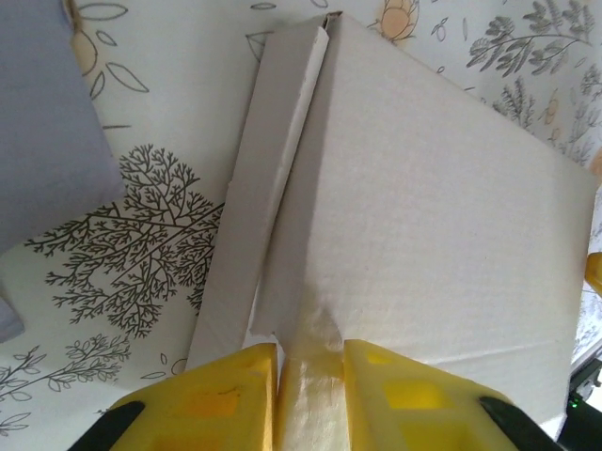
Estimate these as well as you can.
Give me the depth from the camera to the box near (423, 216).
About 10.7cm.
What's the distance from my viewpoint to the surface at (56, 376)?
Maybe 10.7cm.
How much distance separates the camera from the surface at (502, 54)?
16.7cm.
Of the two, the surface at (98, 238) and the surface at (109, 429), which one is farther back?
The surface at (98, 238) is further.
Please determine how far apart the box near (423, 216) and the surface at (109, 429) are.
They're about 8.9cm apart.
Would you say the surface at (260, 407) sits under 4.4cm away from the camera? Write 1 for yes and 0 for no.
0
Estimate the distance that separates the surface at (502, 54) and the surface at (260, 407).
Straight line: 18.1cm.
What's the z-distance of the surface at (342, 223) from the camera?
Depth: 8.9cm.
